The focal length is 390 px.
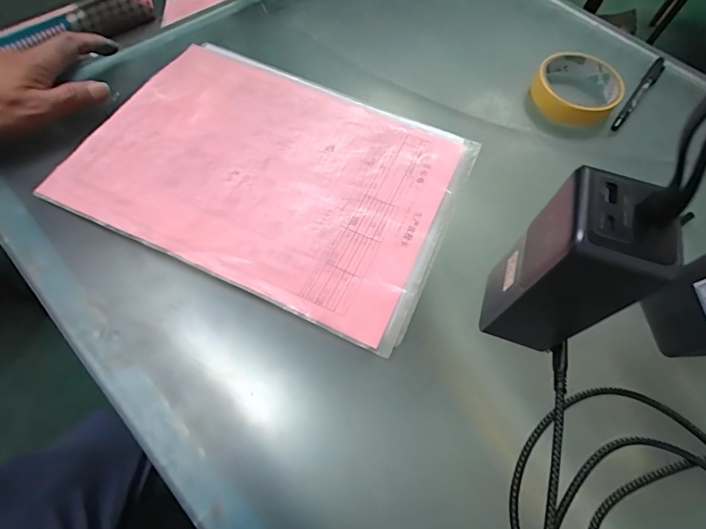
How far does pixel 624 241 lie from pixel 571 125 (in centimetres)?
27.7

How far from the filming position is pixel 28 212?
0.31 meters

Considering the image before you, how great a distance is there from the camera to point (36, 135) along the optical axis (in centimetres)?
33.3

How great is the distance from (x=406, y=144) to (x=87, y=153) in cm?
28.0

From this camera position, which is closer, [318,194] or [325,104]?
[318,194]

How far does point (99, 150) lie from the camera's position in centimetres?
34.0

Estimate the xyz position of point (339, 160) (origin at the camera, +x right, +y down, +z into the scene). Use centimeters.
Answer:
(-1.2, -9.3, 35.0)

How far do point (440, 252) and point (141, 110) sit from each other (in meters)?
0.30

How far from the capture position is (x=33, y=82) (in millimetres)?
328

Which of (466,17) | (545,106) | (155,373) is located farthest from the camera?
(466,17)

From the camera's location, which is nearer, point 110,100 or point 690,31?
point 110,100

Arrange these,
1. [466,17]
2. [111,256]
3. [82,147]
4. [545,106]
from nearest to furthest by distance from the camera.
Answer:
[111,256] < [82,147] < [545,106] < [466,17]

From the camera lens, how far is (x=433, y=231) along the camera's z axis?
32.0cm

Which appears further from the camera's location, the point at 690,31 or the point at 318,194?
the point at 690,31

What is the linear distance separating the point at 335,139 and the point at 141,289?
0.21m

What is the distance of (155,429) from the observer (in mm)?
249

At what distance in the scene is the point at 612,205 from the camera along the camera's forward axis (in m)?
0.18

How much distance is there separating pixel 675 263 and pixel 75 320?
1.157 feet

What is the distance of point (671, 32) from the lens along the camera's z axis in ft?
5.50

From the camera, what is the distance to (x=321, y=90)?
0.39 metres

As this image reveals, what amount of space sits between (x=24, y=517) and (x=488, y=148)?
62.1cm

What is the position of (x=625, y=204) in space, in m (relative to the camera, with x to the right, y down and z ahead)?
(0.126, -0.028, 0.182)

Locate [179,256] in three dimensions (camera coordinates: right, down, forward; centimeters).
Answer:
(-12.9, -0.6, 29.0)
